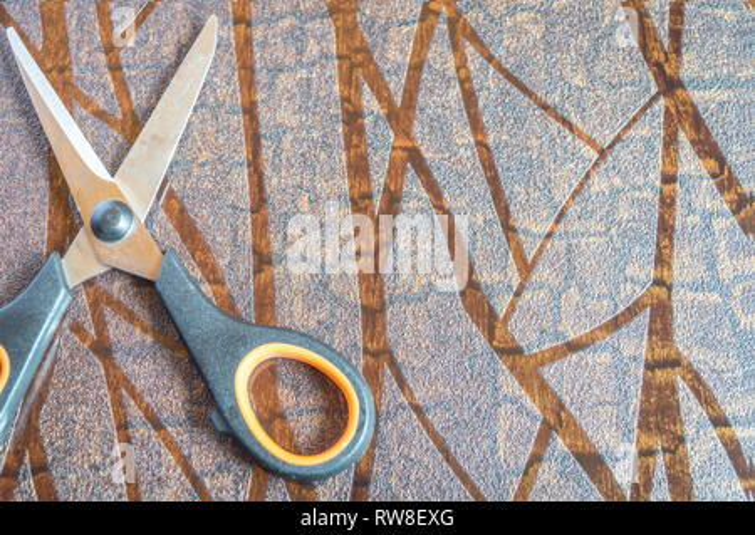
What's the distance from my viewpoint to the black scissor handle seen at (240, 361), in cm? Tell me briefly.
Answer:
Close to 32.4 cm.
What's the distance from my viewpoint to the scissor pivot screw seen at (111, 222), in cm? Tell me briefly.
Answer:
Close to 33.1 cm.
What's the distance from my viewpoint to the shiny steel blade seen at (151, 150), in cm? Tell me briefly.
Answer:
Close to 34.7 cm.
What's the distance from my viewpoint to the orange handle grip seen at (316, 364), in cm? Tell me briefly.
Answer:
Close to 32.6 cm.
